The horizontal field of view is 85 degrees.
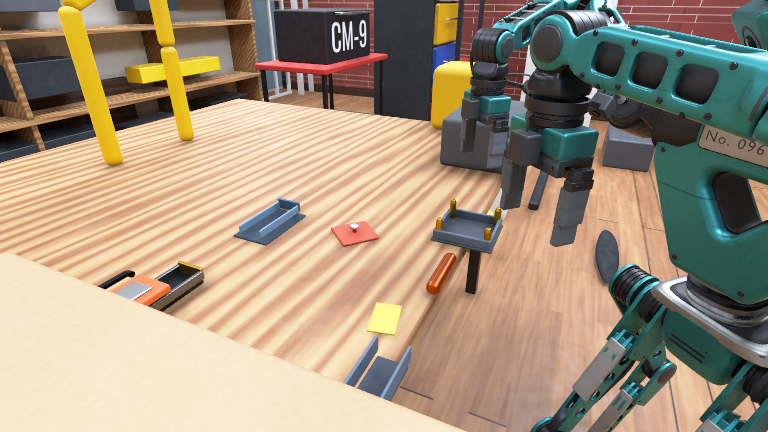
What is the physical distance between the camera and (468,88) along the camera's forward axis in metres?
1.64

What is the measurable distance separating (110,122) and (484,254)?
72.38 inches

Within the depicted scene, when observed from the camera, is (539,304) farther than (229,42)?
No

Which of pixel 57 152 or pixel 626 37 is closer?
pixel 626 37

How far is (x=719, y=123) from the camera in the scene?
32.4 cm

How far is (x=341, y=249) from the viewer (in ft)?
3.06

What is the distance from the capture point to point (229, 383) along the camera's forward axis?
237mm

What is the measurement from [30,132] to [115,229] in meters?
2.41

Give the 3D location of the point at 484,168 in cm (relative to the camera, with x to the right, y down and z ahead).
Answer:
(32.0, -15.1, 134.3)

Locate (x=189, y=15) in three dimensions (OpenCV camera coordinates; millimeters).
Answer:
(-1796, -1852, 3898)

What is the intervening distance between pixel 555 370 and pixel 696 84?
1.53 meters

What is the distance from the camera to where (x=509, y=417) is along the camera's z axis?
1446 millimetres

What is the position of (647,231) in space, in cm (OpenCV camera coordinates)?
(163.5, 9.6, 261.8)

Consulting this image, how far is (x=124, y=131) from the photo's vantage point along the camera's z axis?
1.74 m

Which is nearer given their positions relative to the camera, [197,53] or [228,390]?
[228,390]

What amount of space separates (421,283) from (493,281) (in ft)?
4.67

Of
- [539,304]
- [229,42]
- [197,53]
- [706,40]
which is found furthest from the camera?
[229,42]

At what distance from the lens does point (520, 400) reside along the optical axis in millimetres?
1508

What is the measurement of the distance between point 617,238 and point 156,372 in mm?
2763

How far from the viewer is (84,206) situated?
1.12 m

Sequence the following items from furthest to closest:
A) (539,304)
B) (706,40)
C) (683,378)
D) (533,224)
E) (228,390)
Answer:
(533,224)
(539,304)
(683,378)
(706,40)
(228,390)

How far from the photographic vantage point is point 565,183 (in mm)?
463

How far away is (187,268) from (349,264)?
31.4 centimetres
